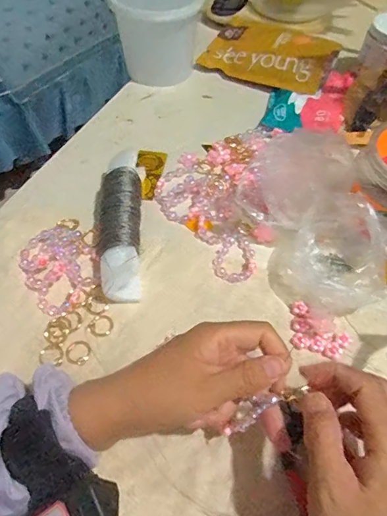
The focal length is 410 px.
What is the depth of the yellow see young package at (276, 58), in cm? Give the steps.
Edge pixels: (211, 42), (329, 71)
Real size ≈ 18.4 cm
Apparent size = √((329 − 211)² + (71 − 42)²) = 122 px
Depth = focal length × real size ÷ apparent size = 410 × 18.4 ÷ 122 = 61.8 cm
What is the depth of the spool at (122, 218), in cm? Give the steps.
Edge pixels: (120, 152), (120, 303)
Real size ≈ 16.3 cm
Apparent size = 303 − 152 = 151 px
Depth = focal length × real size ÷ apparent size = 410 × 16.3 ÷ 151 = 44.3 cm
